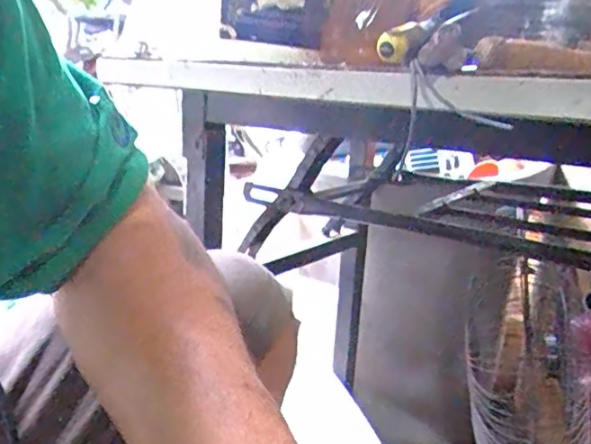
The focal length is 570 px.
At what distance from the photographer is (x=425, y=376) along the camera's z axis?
94.8 cm

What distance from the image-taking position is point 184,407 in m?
0.238

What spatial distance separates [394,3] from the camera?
0.514 metres

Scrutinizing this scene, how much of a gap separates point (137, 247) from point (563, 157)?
0.273m

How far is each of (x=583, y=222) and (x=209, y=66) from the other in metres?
0.432

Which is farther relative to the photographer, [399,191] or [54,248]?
[399,191]

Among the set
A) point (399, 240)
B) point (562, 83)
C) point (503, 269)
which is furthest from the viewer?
point (399, 240)

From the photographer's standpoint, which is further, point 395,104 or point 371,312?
point 371,312

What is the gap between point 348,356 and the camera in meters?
0.969

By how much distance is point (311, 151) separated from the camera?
0.585m

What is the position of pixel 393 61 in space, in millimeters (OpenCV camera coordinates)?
(76, -123, 440)

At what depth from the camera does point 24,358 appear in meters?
0.349

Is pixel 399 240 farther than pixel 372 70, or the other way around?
pixel 399 240

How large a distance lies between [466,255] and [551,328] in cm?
14.2

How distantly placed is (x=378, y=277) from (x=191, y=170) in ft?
1.428

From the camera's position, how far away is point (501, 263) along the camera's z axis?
0.716 m

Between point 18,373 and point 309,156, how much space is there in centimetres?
34.5

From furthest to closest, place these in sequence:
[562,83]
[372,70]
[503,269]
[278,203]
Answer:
[503,269], [278,203], [372,70], [562,83]

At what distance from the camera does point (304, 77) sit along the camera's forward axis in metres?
0.479

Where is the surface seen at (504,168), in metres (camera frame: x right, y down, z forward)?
(0.361, -0.092, 0.986)

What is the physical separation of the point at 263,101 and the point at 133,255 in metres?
0.275

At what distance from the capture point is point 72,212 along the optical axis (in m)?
0.283

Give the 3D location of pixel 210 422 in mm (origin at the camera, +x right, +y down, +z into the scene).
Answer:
(-34, 80, 228)
